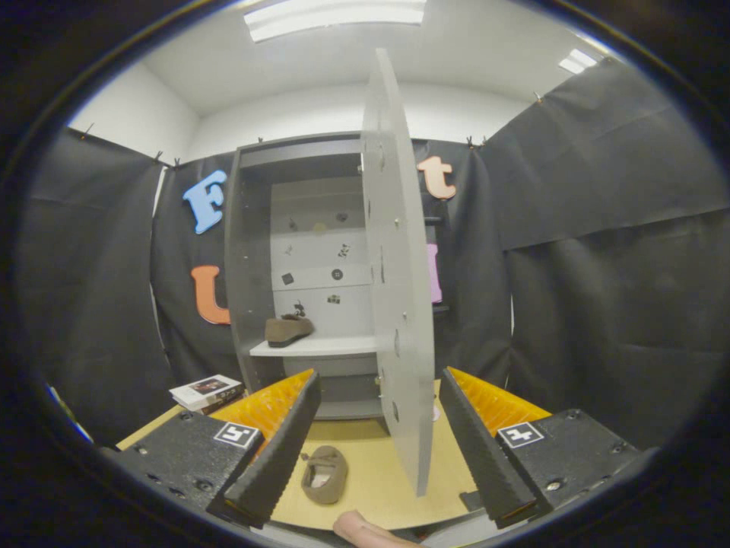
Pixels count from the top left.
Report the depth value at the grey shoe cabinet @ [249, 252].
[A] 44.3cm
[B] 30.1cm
[B]
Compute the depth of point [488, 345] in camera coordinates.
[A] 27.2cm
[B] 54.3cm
[B]
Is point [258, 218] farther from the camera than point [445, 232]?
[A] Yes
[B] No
[B]
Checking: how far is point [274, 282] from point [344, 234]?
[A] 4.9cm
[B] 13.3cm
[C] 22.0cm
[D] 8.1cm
[B]
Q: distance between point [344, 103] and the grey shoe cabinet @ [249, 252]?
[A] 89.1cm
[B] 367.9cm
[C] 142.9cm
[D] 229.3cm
[A]
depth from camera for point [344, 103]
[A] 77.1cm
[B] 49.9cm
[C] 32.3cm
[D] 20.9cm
[A]
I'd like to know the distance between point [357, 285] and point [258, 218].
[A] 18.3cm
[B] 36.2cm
[A]
